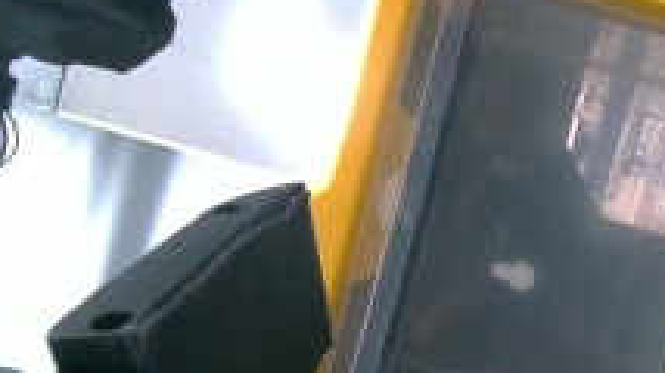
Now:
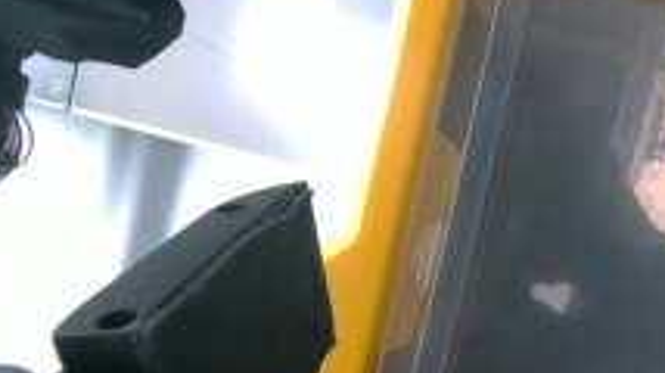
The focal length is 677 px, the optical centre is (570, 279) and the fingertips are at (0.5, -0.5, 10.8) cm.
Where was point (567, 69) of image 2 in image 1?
[503, 61]
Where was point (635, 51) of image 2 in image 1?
[559, 48]
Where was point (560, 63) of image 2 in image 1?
[498, 56]
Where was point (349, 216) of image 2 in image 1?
[323, 171]
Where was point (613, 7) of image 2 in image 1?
[540, 11]
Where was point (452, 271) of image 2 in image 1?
[407, 216]
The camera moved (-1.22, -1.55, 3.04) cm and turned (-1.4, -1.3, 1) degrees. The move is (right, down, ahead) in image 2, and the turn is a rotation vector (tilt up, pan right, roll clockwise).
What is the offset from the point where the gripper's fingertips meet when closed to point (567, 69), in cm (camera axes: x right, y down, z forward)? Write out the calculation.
In image 1: (503, 61)
Lens distortion: small
Without the rotation = (503, 61) rotated by (1.4, 1.3, -1) degrees = (514, 44)
Shift in x = 514 - 567 = -53 px
Pixels from centre = 514 - 570 = -56 px
Depth = (focal length * move right - pixels from centre * move ahead) / shift = (677 * (-1.22) - (-56) * 3.04) / (-53) = (-825.94 - (-170.24)) / (-53) = -655.7 / (-53) = 12.4 cm
Right of the camera = (x - centre x) * depth / focal length = (567 - 570) * 12.4 / 677 = -0.1 cm
Down from the camera = (y - centre y) * depth / focal length = (69 - 279) * 12.4 / 677 = -3.8 cm
Offset = (right, down, depth) - fingertips = (-0.1, -3.8, 12.4) - (0.5, -0.5, 10.8) = (-0.6, -3.3, 1.6) cm
Between the fingers? no
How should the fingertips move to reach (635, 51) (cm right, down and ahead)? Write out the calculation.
In image 1: (559, 48)
Lens distortion: small
Without the rotation = (559, 48) rotated by (1.4, 1.3, -1) degrees = (570, 30)
Shift in x = 570 - 635 = -65 px
Pixels from centre = 570 - 570 = 0 px
Depth = (focal length * move right - pixels from centre * move ahead) / shift = (677 * (-1.22) - 0 * 3.04) / (-65) = (-825.94 - 0) / (-65) = -825.94 / (-65) = 12.7 cm
Right of the camera = (x - centre x) * depth / focal length = (635 - 570) * 12.7 / 677 = 1.2 cm
Down from the camera = (y - centre y) * depth / focal length = (51 - 279) * 12.7 / 677 = -4.3 cm
Offset = (right, down, depth) - fingertips = (1.2, -4.3, 12.7) - (0.5, -0.5, 10.8) = (0.7, -3.8, 1.9) cm
Between the fingers? no
